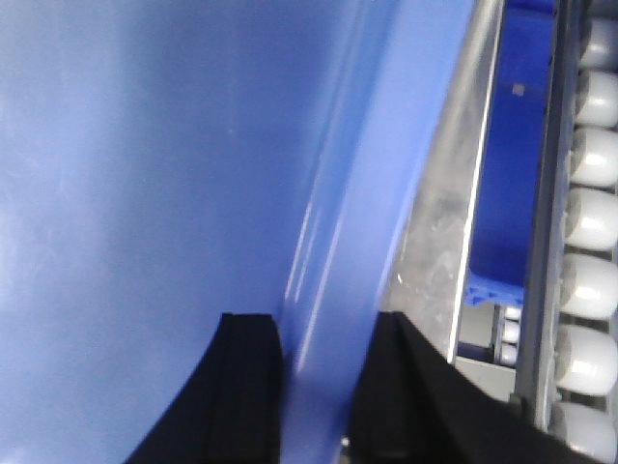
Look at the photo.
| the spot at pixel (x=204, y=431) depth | 2.8 in |
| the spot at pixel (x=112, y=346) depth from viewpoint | 7.1 in |
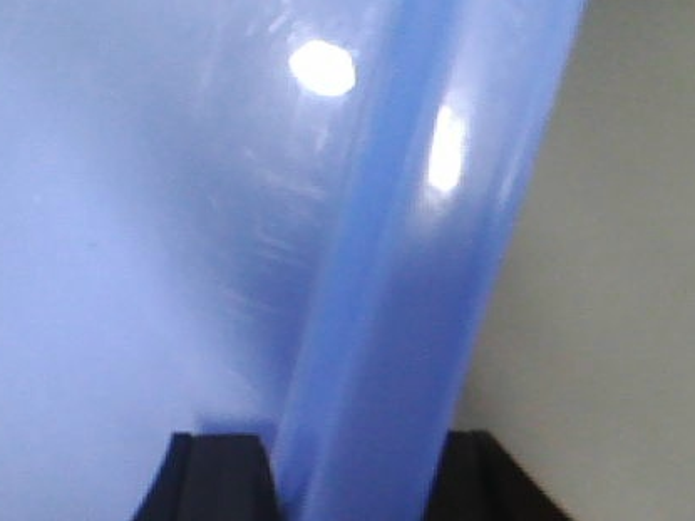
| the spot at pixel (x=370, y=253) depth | 4.4 in |
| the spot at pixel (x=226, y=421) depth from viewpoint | 5.4 in |
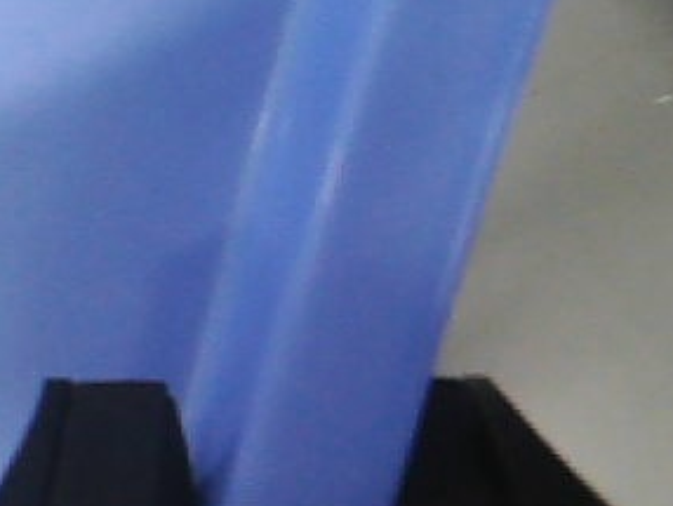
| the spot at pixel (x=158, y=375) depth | 6.7 in |
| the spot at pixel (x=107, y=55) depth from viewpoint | 6.5 in |
